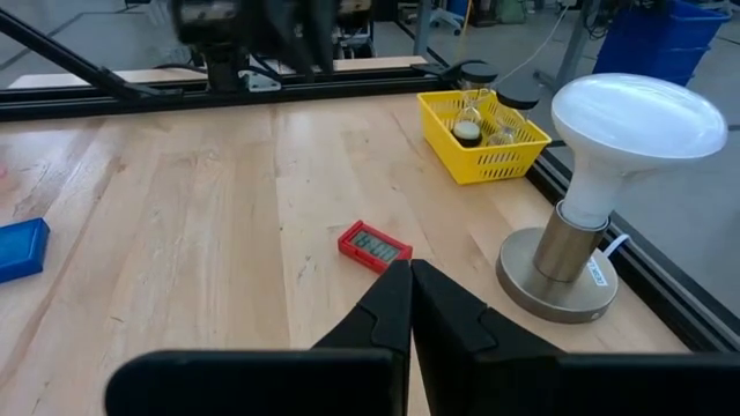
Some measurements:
further back: point x=705, y=221 or point x=697, y=350: point x=705, y=221
point x=287, y=334 depth from viewpoint: 29 cm
Euclidean distance point x=705, y=221 to point x=697, y=350: 205 cm
closer to camera (point x=252, y=301 vs point x=20, y=116): point x=252, y=301
